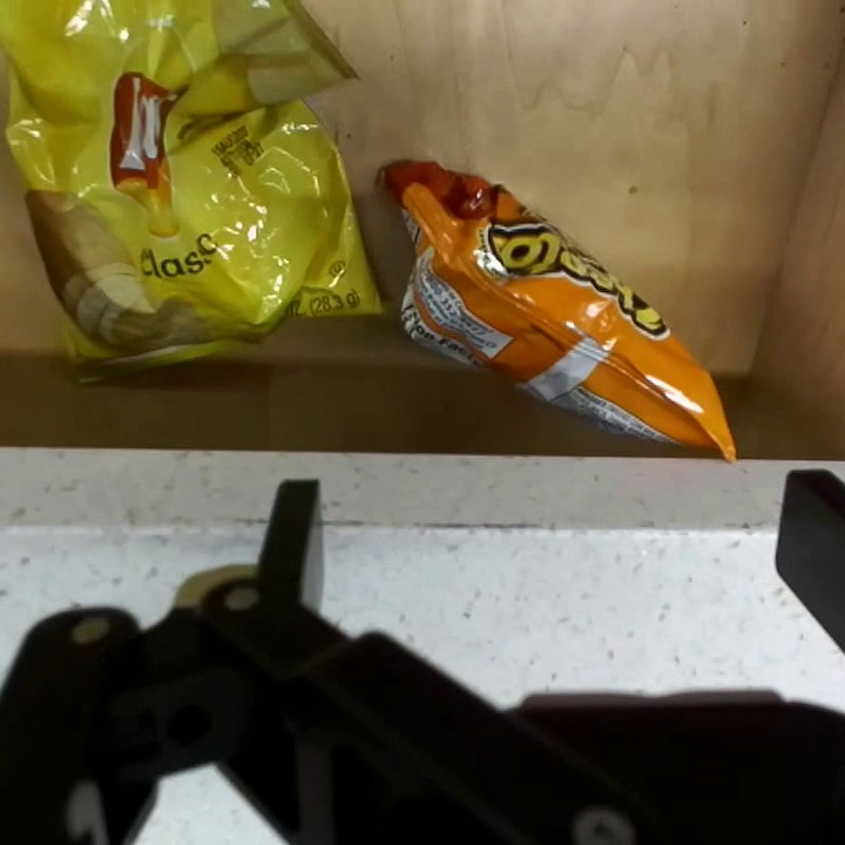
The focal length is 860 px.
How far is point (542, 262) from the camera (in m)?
0.239
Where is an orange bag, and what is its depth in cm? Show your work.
Position in the image: (520, 309)
Edges: (524, 388), (586, 254)
Span in the image = √((586 − 524)² + (388 − 254)²) = 148 px
True span ≈ 4.3 cm
Depth = focal length × true span / span in the image = 860 × 4.3 / 148 = 25.0 cm
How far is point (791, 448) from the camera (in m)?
0.335
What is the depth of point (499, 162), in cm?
31.5
